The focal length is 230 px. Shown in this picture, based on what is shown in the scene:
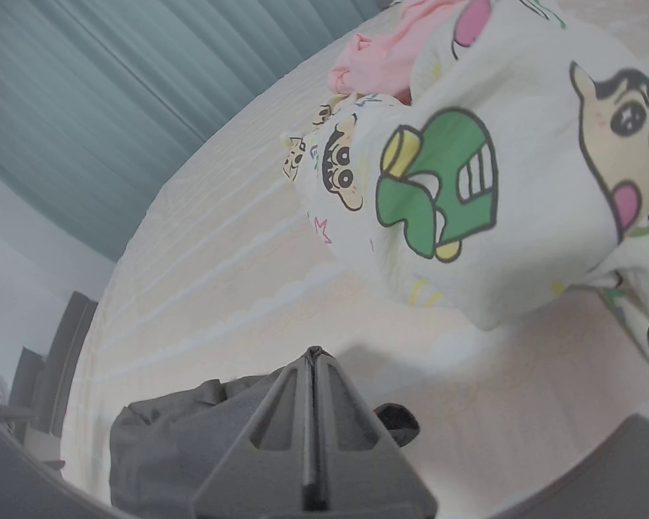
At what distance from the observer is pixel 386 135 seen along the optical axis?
2.88 inches

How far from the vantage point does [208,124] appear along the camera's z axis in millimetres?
1168

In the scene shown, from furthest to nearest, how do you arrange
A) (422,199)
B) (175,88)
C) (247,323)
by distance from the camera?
(175,88) > (247,323) > (422,199)

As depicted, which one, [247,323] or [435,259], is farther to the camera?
[247,323]

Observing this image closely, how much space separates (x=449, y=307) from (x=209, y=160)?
0.742 meters

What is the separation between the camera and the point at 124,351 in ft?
0.968

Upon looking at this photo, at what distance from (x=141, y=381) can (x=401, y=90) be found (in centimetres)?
40.0

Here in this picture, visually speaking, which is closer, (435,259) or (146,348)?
(435,259)

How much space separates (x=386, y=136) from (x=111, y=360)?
0.540m

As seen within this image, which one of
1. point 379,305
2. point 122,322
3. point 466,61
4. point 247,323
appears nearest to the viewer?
point 466,61

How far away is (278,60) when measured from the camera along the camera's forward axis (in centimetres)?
99.3

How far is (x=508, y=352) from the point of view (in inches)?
3.24

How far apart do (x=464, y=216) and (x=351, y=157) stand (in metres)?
0.064

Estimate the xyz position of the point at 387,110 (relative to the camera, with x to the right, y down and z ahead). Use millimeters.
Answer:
(29, -65, 90)

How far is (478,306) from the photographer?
6.4cm

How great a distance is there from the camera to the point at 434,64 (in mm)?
79

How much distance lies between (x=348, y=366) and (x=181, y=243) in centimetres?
36.8

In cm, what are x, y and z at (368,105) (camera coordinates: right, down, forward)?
(2.6, -8.5, 11.2)

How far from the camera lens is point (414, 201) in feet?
0.234

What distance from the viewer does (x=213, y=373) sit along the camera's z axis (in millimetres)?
168

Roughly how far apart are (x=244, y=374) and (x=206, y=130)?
1511mm

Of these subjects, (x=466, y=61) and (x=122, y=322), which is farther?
(x=122, y=322)

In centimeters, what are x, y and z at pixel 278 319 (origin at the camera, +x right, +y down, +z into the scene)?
(-3.2, 4.3, 16.1)
